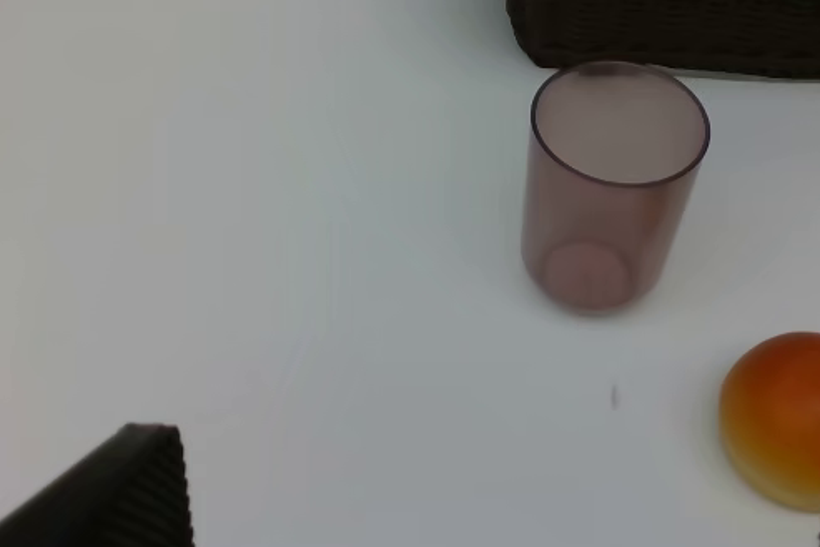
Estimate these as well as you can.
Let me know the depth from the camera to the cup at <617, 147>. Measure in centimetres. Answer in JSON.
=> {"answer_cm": 44}
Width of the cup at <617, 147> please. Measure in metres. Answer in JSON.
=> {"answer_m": 0.06}
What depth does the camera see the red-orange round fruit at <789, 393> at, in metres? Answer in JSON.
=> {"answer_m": 0.39}
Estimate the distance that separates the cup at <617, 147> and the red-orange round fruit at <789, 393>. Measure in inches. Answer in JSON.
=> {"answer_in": 5}
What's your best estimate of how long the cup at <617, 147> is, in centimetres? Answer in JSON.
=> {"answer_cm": 11}
